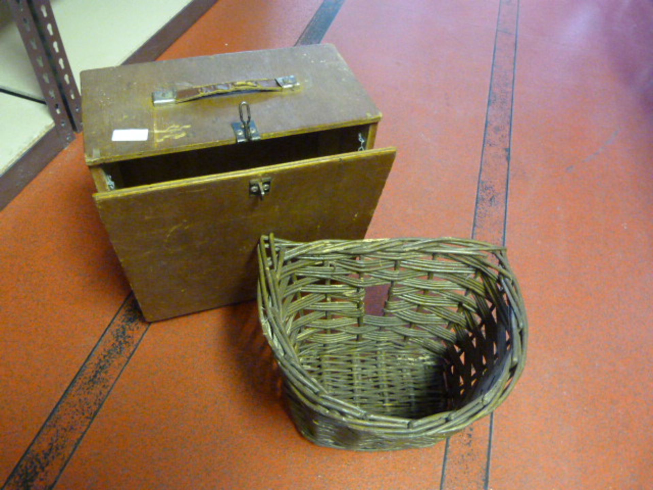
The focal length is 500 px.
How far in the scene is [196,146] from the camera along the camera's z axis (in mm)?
978

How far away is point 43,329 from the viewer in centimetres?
122

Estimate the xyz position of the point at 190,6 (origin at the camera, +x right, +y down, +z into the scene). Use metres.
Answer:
(-0.59, -1.03, 2.17)

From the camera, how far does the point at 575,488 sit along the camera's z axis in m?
1.13

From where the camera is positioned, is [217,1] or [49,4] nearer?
[49,4]

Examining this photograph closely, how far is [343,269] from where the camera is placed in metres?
1.08

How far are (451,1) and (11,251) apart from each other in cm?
246

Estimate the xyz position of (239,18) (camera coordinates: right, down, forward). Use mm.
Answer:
(-402, -1045, 2314)

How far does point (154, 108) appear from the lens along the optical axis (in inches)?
41.1

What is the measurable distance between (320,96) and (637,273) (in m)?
1.16

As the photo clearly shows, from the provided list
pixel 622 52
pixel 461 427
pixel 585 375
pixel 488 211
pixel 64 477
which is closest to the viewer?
pixel 461 427

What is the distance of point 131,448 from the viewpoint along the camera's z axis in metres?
1.07

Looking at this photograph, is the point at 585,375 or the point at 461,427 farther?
the point at 585,375

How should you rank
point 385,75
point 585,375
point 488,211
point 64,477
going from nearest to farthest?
point 64,477 < point 585,375 < point 488,211 < point 385,75

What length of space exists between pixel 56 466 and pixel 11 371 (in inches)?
10.3

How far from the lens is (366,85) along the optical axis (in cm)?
207

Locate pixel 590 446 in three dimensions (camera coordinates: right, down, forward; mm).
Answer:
(627, 478, 1191)

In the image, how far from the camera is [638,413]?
49.7 inches

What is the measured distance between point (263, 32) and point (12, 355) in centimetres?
166

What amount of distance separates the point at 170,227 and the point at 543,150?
151cm

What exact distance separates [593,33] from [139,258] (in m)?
2.72

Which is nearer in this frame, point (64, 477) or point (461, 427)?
point (461, 427)

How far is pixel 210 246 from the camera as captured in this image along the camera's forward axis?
107 centimetres
